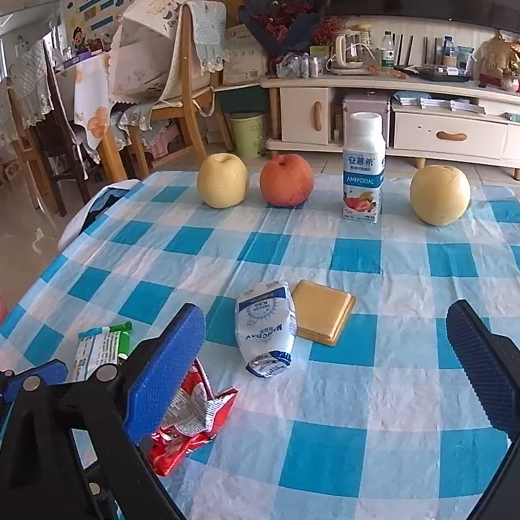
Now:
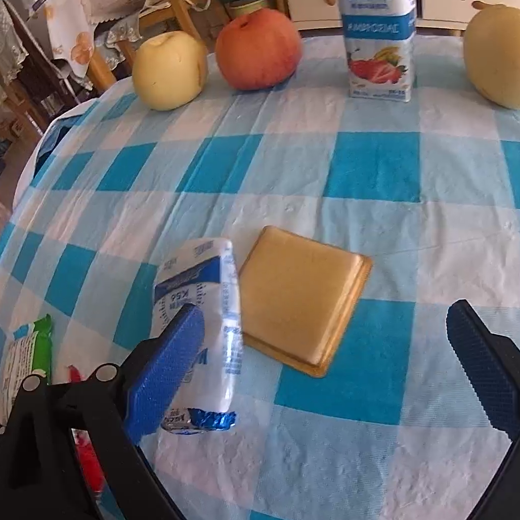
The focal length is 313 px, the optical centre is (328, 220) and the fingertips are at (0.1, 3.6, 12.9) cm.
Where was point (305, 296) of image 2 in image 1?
[324, 310]
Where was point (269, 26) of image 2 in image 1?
[299, 168]
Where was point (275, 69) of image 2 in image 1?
[298, 196]
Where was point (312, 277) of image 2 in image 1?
[327, 302]
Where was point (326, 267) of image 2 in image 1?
[334, 298]
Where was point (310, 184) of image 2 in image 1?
[322, 263]
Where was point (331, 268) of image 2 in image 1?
[336, 298]
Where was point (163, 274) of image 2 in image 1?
[244, 297]
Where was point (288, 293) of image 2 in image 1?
[316, 308]
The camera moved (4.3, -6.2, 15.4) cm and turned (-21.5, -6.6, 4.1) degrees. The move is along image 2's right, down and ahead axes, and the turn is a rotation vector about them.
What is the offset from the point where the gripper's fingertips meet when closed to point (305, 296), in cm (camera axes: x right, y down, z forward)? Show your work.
In image 1: (324, 310)
Lens distortion: small
Corrected for the turn = (324, 310) rotated by (21.5, 6.6, -4.1) degrees = (362, 189)
Shift in y = 189 − 296 = -107 px
Pixels from centre = 189 − 220 = -31 px
Depth = (focal length × move down − pixels from centre × move ahead) / shift = (313 × (-6.2) − (-31) × 15.4) / (-107) = (-1940.6 − (-477.4)) / (-107) = -1463.2 / (-107) = 13.7 cm
Right of the camera = (x − centre x) × depth / focal length = (305 − 328) × 13.7 / 313 = -1.0 cm
Down from the camera = (y − centre y) × depth / focal length = (296 − 220) × 13.7 / 313 = 3.3 cm
From the fingertips = (right, down, depth) − fingertips = (-1.0, 3.3, 13.7) − (0.1, 3.6, 12.9) = (-1.1, -0.3, 0.8) cm
Between the fingers? maybe
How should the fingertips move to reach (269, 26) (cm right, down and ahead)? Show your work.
In image 1: (299, 168)
Lens distortion: too large to triangulate
Depth by eye ≈ 21.5 cm
Right of the camera ≈ -4.8 cm
Down from the camera ≈ -15.8 cm
From the fingertips = (right, down, depth) − fingertips = (-4.8, -15.8, 21.5) − (0.1, 3.6, 12.9) = (-4.9, -19.4, 8.6) cm
Between the fingers? no
